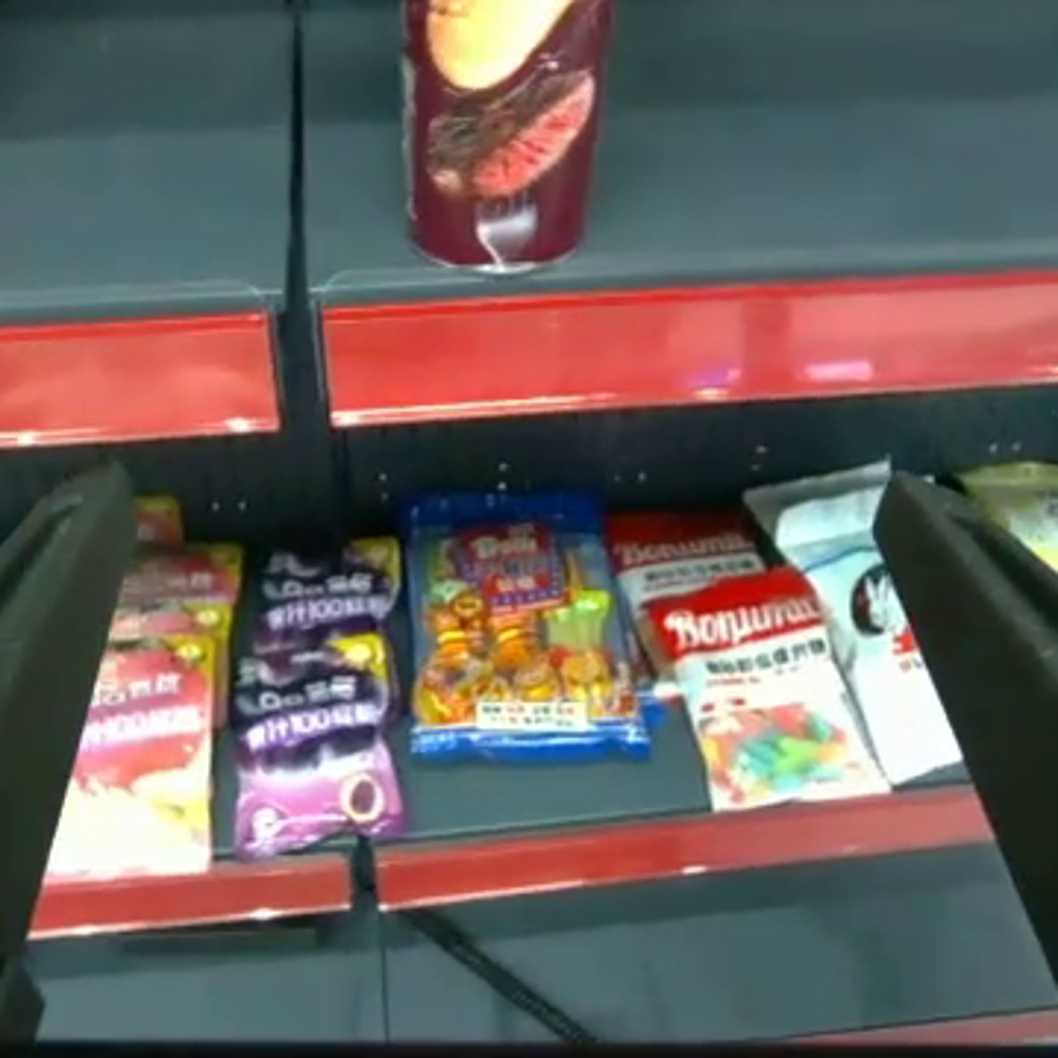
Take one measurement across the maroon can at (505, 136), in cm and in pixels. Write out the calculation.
True size ≈ 6.1 cm
Edges: (407, 136), (595, 136)
Apparent size = 595 − 407 = 188 px
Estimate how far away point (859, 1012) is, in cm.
94.1
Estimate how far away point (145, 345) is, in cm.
32.7
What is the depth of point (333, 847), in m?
0.624
